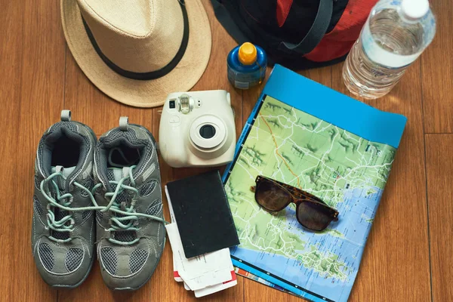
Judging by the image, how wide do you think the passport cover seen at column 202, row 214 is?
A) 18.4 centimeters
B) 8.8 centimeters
B
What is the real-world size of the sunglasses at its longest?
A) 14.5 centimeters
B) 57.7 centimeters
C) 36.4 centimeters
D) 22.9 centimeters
A
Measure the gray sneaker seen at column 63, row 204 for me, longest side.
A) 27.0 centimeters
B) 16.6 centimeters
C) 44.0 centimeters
A
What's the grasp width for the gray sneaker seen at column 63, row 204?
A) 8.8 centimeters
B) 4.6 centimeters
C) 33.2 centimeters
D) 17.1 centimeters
A
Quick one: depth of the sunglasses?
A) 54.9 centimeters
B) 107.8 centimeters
B
